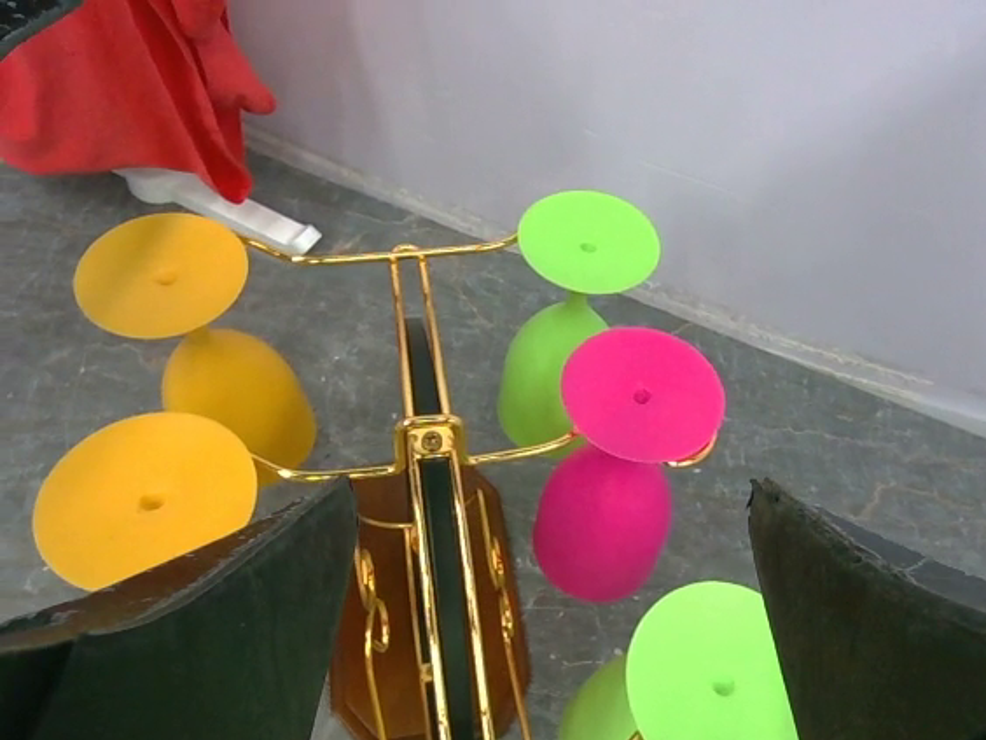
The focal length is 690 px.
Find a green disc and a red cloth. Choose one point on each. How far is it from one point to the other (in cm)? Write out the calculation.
Green disc: at (584, 240), depth ≈ 36.5 cm
Red cloth: at (133, 83), depth ≈ 50.9 cm
Difference in the image plane ≈ 37.0 cm
Depth difference = 50.9 - 36.5 = 14.4 cm
Total distance = sqrt(difference in the image plane^2 + depth difference^2) = sqrt(37.0^2 + 14.4^2) = 39.7 cm
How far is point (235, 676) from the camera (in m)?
0.093
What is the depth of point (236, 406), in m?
0.389
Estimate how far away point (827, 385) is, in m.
0.678
